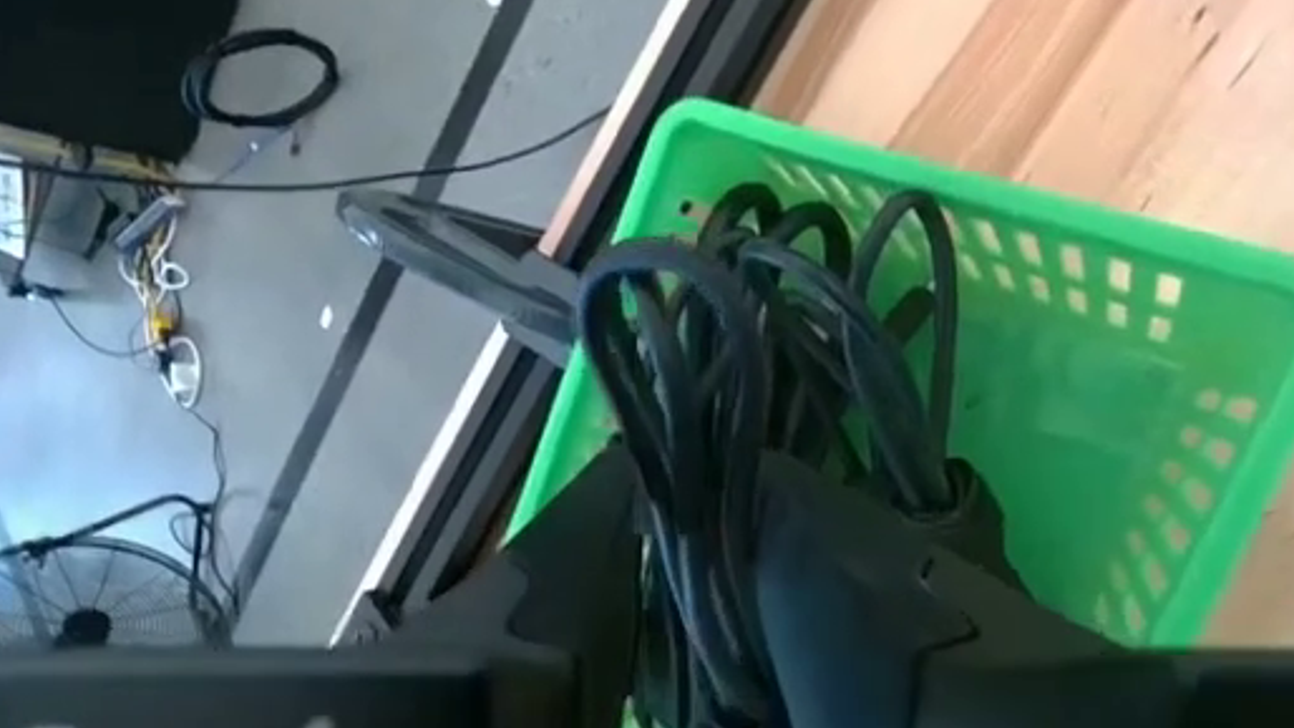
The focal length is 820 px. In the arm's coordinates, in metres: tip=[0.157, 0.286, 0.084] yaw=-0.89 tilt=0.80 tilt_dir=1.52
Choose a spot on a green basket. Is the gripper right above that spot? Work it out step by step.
Green basket: at (1156, 338)
Spot straight below the gripper: (923, 483)
Offset right in the picture ≈ 0.048 m
Offset up in the picture ≈ 0.027 m
Picture right, in the arm's axes = (cos(yaw), sin(yaw)) = (cos(-0.89), sin(-0.89)) = (0.629, -0.777)
Picture up, in the arm's axes = (-sin(yaw), cos(yaw)) = (0.777, 0.629)
Move = offset right × picture right + offset up × picture up = 0.048 × (0.629, -0.777) + 0.027 × (0.777, 0.629) = (0.051, -0.020) m
Goal = tip + move = (0.157, 0.286) + (0.051, -0.020) = (0.208, 0.266) m
Distance to move = √(0.051² + (-0.020)²) = 0.055 m
Lined up (within 0.02 m)? 0.055 ≥ 0.02, so no
